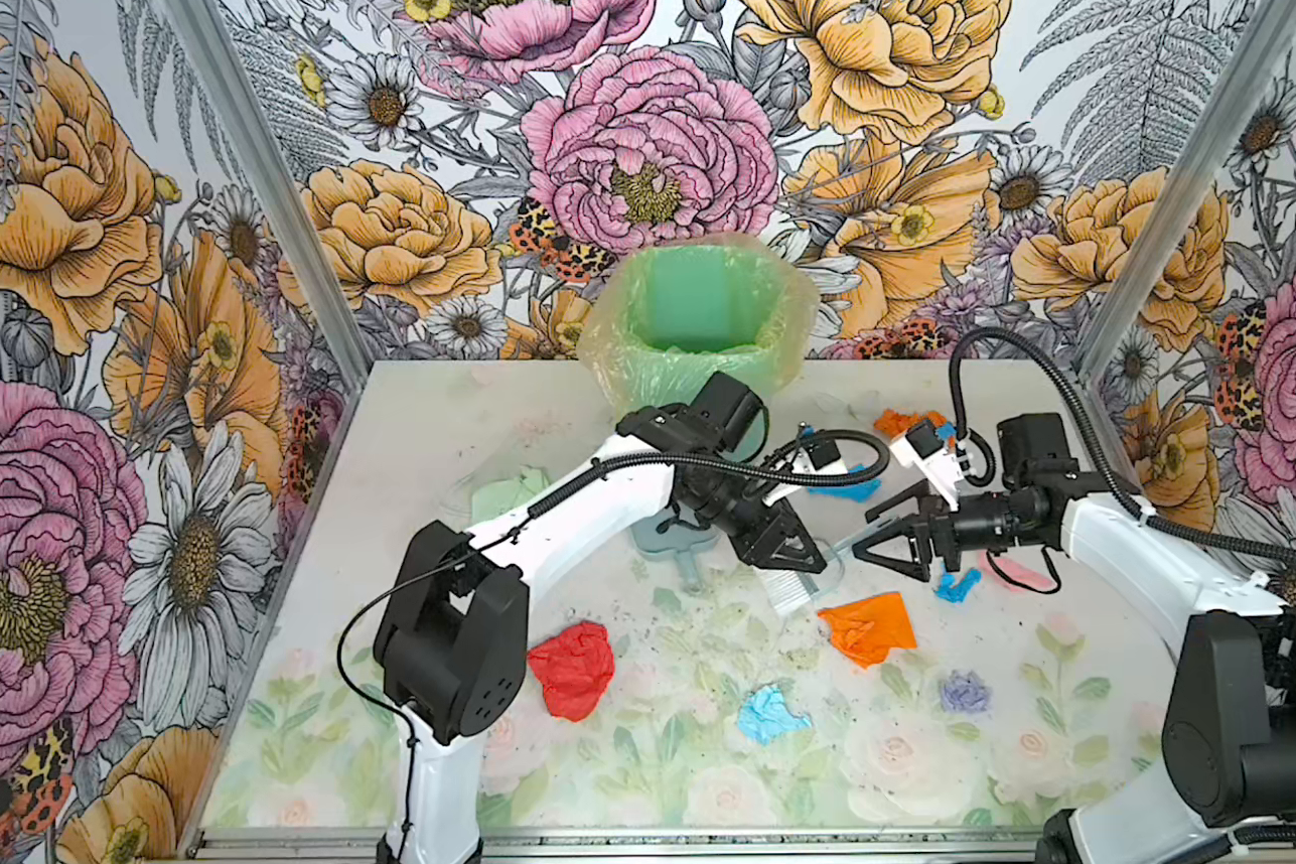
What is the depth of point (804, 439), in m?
0.75
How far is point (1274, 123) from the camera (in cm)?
89.1
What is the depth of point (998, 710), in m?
0.89
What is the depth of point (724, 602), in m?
0.97
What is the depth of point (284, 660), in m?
0.91
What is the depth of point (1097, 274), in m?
1.15
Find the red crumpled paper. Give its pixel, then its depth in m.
(574, 666), 0.887 m
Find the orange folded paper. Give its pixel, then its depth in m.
(867, 630), 0.913 m
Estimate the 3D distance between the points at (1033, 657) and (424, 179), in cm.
98.5
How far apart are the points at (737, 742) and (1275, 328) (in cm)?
78.3
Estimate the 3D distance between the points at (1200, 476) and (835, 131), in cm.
66.5
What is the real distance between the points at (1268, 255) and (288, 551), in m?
1.30
